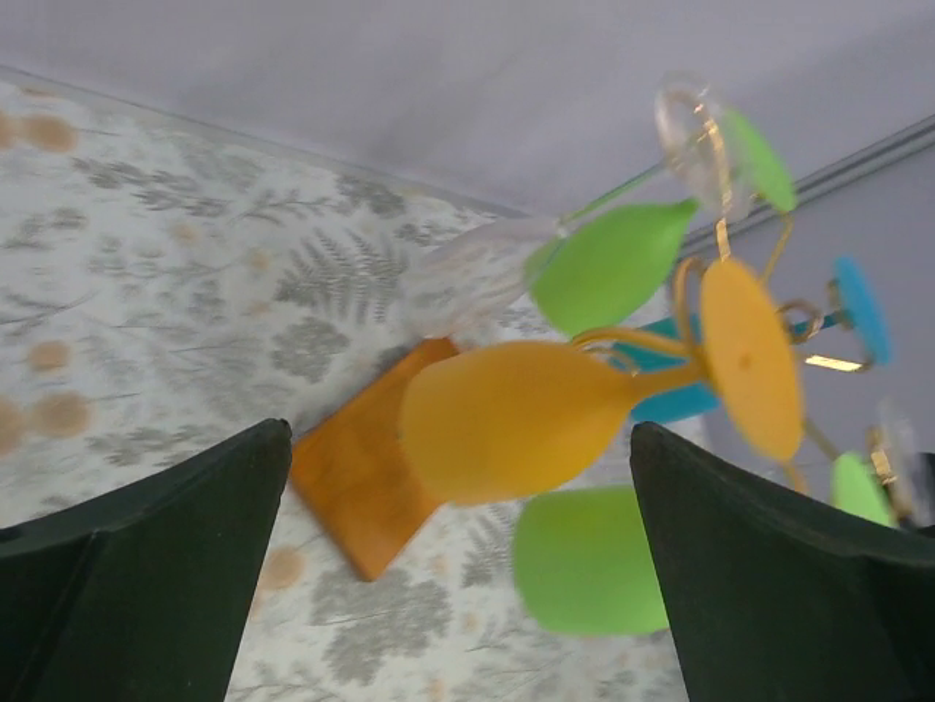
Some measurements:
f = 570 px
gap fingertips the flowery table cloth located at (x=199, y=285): 36 cm
